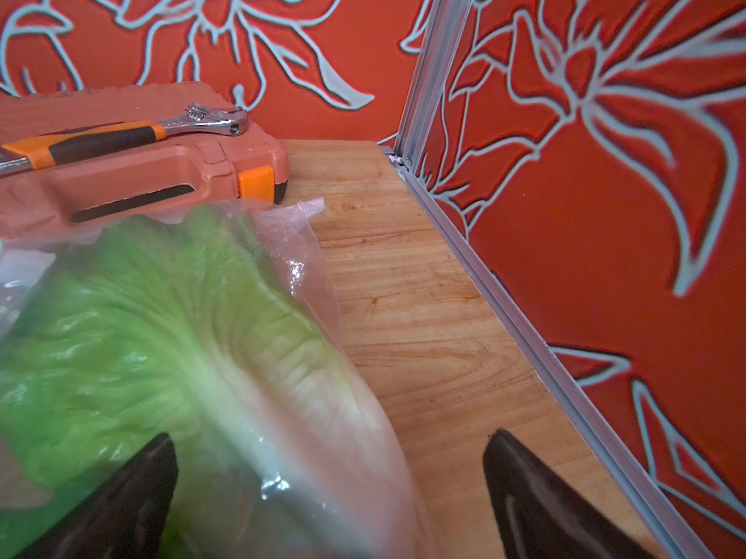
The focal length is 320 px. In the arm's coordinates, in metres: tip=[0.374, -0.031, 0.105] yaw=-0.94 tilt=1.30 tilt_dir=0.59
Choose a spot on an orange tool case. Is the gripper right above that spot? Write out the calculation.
Orange tool case: at (49, 193)
Going straight down, the gripper lands at: (308, 526)
Error right in the image ≈ -0.196 m
Error up in the image ≈ 0.158 m
Image right, in the arm's axes = (cos(yaw), sin(yaw)) = (cos(-0.94), sin(-0.94)) = (0.590, -0.808)
Image up, in the arm's axes = (-sin(yaw), cos(yaw)) = (0.808, 0.590)
Move = error right * image right + error up * image up = -0.196 * (0.590, -0.808) + 0.158 * (0.808, 0.590) = (0.012, 0.252) m
New position = tip + move = (0.374, -0.031) + (0.012, 0.252) = (0.386, 0.221) m
Length of the move = sqrt(0.012^2 + 0.252^2) = 0.252 m
Lined up (within 0.02 m)? 0.252 >= 0.02, so no
